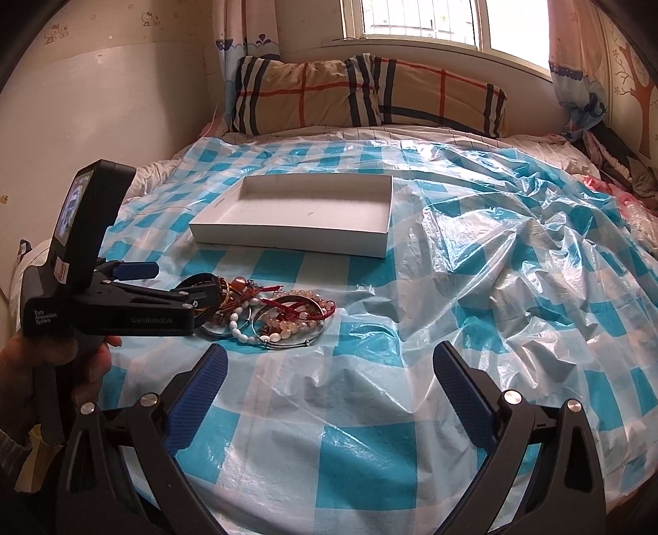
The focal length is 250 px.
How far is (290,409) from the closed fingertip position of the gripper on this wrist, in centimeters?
6.2

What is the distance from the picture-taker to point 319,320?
225 mm

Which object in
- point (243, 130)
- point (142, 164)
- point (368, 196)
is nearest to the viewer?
point (368, 196)

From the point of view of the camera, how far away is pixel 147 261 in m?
0.344

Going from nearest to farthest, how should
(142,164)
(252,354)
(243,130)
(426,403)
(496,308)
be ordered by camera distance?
(426,403) < (252,354) < (496,308) < (142,164) < (243,130)

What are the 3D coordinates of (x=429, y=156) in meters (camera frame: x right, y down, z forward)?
(0.283, -0.341, 0.624)

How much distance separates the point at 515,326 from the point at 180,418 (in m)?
0.265

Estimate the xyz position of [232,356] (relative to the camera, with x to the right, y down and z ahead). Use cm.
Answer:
(-8.0, 6.5, 18.8)

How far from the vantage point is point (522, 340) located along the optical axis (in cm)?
17.6

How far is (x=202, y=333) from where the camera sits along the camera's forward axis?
22.4 centimetres

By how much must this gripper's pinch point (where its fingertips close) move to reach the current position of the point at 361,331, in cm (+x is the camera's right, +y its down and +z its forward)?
(2.7, 1.3, 9.3)

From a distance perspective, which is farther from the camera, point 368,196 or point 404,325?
point 368,196

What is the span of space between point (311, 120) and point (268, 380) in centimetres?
99.6

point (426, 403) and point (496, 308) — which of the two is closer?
point (426, 403)

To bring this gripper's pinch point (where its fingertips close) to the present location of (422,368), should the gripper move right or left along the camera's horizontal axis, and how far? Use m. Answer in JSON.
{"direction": "right", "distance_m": 0.063}

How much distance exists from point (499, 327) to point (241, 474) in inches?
9.64

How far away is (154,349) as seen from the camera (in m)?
0.185

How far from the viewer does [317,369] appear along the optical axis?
17.3 centimetres

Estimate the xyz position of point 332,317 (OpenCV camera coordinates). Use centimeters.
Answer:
(0.2, 4.0, 23.9)

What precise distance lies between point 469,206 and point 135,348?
18.32 inches

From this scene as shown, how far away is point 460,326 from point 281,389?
153 mm

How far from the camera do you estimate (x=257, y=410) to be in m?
0.149

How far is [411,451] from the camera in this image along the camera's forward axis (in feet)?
0.379

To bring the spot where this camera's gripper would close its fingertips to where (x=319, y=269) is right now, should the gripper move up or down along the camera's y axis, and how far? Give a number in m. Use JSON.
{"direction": "up", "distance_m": 0.044}

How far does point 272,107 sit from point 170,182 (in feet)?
1.714

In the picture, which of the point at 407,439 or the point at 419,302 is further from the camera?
the point at 419,302

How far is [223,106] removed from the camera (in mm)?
956
